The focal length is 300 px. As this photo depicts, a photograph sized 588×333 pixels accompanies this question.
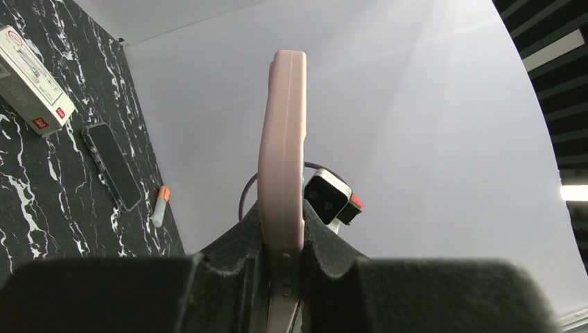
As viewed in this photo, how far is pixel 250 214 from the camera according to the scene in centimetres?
11.7

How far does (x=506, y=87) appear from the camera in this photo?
2.609ft

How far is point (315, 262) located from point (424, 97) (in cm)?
82.6

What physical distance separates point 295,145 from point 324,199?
0.683 feet

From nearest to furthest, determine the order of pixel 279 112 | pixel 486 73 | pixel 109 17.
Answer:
pixel 279 112 → pixel 109 17 → pixel 486 73

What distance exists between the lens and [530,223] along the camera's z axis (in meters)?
0.761

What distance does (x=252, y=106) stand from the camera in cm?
77.7

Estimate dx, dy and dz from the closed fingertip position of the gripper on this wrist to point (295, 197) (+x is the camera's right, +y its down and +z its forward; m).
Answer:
(0.004, -0.010, -0.064)

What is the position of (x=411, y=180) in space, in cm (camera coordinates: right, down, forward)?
(31.4, 2.9, 76.4)

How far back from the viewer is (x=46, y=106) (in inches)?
13.76

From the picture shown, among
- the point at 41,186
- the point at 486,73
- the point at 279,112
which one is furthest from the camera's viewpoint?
the point at 486,73

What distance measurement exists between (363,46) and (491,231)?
0.581 meters

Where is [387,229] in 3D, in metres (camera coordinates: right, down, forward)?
(0.249, 0.152, 0.750)

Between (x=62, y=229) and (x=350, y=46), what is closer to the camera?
(x=62, y=229)

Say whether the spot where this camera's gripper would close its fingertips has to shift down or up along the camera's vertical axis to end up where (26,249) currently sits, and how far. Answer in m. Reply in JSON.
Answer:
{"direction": "down", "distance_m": 0.063}

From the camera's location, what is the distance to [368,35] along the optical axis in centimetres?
80.3

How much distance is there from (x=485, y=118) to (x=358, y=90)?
0.346 metres

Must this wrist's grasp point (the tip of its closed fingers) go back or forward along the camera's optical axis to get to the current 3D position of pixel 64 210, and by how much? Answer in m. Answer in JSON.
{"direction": "forward", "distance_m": 0.219}

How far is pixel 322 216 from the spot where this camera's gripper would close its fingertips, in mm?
151

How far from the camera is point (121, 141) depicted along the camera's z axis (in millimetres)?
575

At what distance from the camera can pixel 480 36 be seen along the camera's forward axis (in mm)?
808

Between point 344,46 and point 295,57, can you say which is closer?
point 295,57

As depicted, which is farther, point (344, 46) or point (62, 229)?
point (344, 46)

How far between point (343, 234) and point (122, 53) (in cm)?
70.1

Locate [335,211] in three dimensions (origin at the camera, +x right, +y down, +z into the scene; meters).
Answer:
(0.045, 0.041, 0.293)

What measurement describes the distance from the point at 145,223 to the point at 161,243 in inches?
2.42

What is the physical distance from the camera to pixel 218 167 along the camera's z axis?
0.759m
